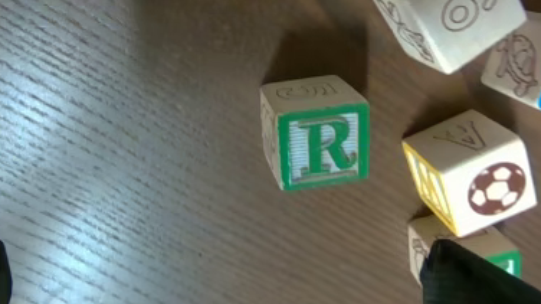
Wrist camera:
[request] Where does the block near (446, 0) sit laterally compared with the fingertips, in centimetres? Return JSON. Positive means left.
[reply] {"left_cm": -7.0}
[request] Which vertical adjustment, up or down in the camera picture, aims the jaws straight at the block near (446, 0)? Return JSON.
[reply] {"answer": "up"}
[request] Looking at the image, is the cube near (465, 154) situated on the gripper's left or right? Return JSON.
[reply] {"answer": "right"}
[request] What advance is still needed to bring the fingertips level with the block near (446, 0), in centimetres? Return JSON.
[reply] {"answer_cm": 6.7}
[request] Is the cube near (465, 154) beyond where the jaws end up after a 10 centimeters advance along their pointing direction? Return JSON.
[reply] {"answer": false}
